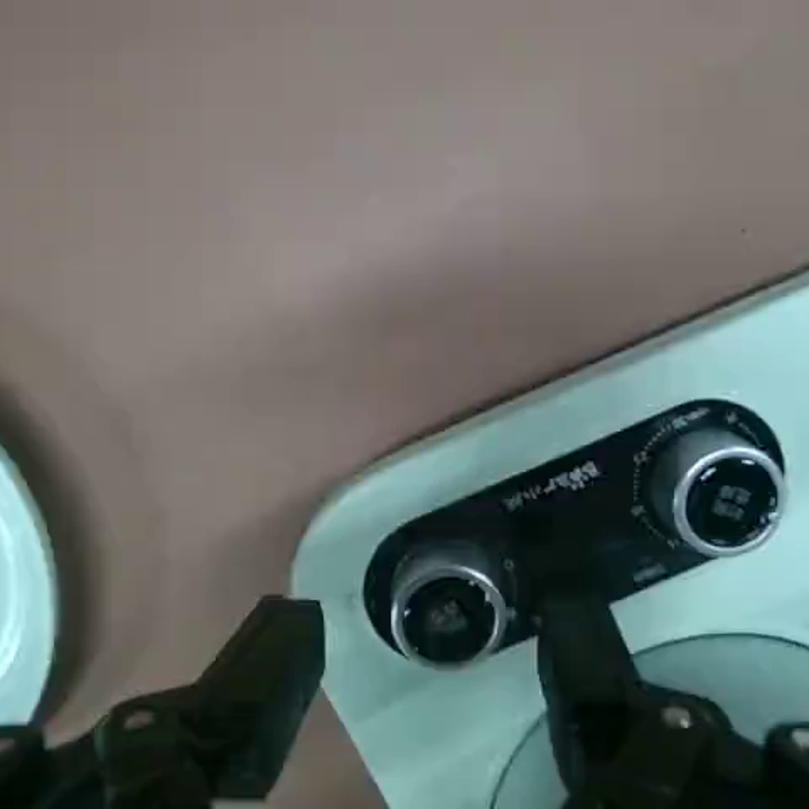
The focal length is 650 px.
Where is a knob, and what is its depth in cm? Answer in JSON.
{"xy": [717, 484], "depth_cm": 16.8}
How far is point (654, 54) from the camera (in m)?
0.225
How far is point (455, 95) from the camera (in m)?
0.224
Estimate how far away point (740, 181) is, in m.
0.234
